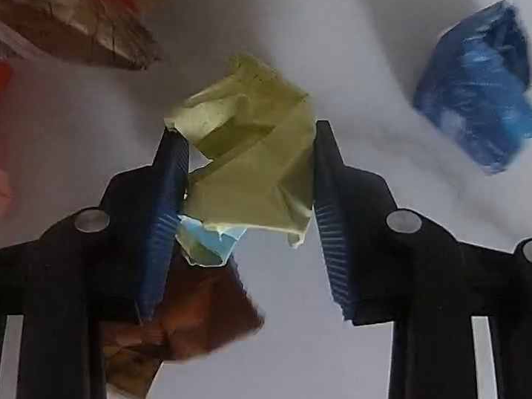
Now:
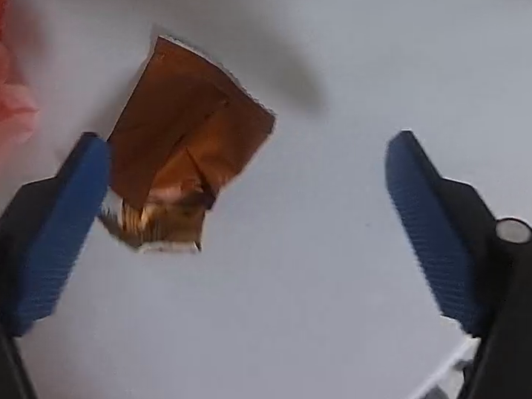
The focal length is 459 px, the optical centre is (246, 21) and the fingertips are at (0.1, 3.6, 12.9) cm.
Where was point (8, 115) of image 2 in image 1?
out of view
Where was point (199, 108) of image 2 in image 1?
[187, 280]
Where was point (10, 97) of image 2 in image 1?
out of view
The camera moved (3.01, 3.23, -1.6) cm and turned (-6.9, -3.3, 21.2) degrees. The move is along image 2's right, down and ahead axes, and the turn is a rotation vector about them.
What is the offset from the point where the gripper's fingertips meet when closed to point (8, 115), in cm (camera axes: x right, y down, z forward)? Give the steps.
Same point in image 1: out of view, so can't triangulate
Estimated depth ≈ 15.1 cm
Right of the camera ≈ -8.8 cm
Down from the camera ≈ 3.5 cm
From the fingertips = (right, down, depth) - fingertips = (-8.8, 3.5, 15.1) - (0.1, 3.6, 12.9) = (-8.9, -0.1, 2.2) cm
Between the fingers? no
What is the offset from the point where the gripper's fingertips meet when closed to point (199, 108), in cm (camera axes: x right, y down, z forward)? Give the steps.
Same point in image 1: (187, 280)
Lens distortion: too large to triangulate
Estimated depth ≈ 13.7 cm
Right of the camera = (x - centre x) * depth / focal length = (199 - 246) * 13.7 / 459 = -1.4 cm
Down from the camera = (y - centre y) * depth / focal length = (108 - 21) * 13.7 / 459 = 2.6 cm
From the fingertips = (right, down, depth) - fingertips = (-1.4, 2.6, 13.7) - (0.1, 3.6, 12.9) = (-1.5, -1.0, 0.8) cm
Between the fingers? maybe
